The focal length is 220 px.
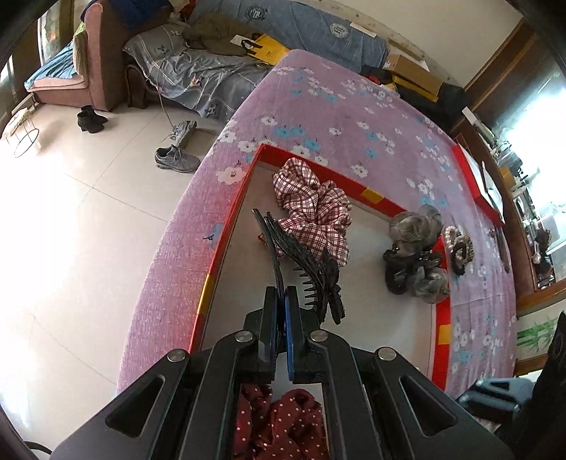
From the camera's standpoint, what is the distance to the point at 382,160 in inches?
12.07

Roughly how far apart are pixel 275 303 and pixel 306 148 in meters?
0.209

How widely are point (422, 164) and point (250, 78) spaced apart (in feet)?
3.199

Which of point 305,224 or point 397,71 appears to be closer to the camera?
point 305,224

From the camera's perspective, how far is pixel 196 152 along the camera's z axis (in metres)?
1.091

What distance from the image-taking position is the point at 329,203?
0.558 ft

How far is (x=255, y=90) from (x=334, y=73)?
0.277 m

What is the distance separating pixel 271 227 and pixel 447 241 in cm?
32.2

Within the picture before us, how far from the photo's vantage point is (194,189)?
0.183m

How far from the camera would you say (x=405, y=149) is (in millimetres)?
362

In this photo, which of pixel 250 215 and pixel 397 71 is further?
pixel 397 71

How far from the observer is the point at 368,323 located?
17.7 cm

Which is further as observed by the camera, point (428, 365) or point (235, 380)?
point (428, 365)

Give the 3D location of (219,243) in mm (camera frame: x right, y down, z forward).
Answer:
(-40, 5, 136)

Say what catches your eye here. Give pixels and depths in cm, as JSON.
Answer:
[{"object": "plaid scrunchie", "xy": [311, 209], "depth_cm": 16.3}, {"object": "floral bedspread", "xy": [336, 106], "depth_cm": 33.4}, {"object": "grey scrunchie", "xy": [417, 255], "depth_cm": 17.7}, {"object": "red-rimmed tray", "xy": [216, 262], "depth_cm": 13.3}, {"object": "toothed black plastic hair clip", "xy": [301, 255], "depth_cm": 13.7}]

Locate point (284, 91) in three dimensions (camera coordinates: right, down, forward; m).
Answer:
(0.004, -0.236, 0.297)

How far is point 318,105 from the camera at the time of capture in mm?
311

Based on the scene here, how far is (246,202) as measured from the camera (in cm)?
18.1
